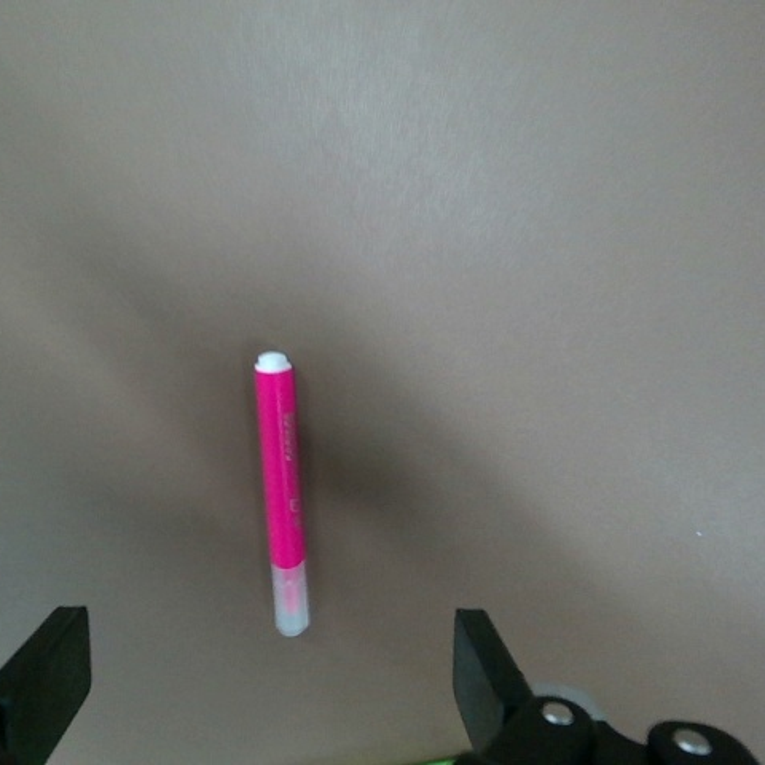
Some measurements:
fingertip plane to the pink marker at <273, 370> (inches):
3.5
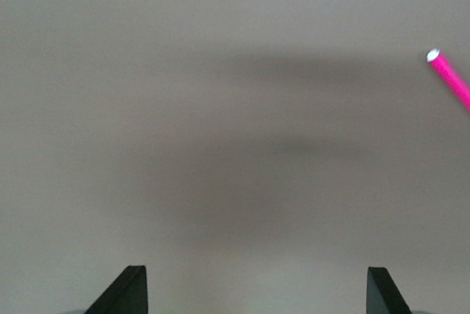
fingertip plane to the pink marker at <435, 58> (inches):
10.7
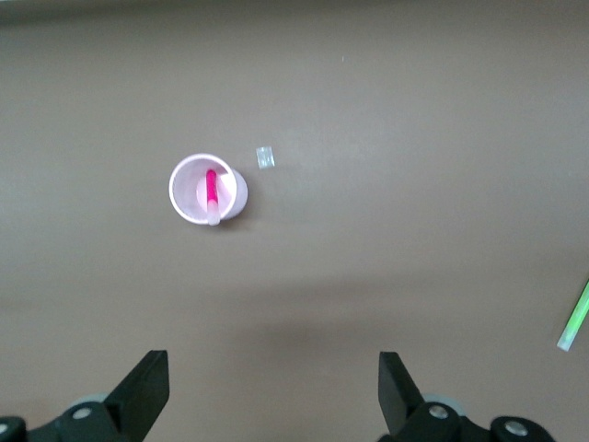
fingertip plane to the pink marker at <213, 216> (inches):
12.0
